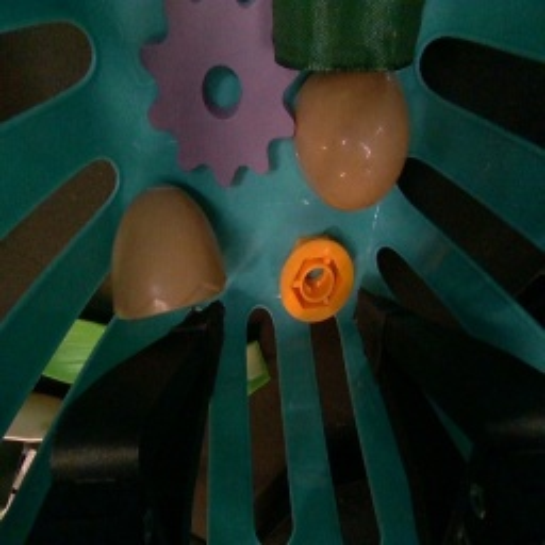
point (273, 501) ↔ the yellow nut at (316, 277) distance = 16.3 cm
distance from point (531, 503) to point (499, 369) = 2.3 cm
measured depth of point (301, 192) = 14.0 cm
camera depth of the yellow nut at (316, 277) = 15.3 cm
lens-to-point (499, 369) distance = 8.0 cm
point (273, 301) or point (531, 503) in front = point (531, 503)
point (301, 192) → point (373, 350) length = 5.6 cm
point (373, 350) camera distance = 13.0 cm
